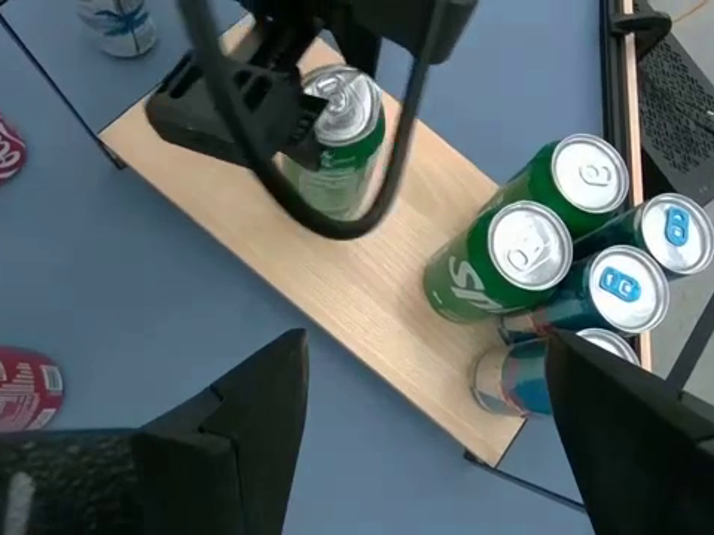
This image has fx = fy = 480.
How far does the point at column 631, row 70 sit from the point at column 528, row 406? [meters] 0.428
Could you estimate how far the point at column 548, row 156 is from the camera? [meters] 0.295
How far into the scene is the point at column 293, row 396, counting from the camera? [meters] 0.085
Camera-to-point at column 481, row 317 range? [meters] 0.332
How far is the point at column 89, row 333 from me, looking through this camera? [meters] 0.380
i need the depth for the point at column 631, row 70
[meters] 0.516
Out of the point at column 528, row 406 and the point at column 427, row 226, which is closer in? point at column 528, row 406
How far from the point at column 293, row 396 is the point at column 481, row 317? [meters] 0.266
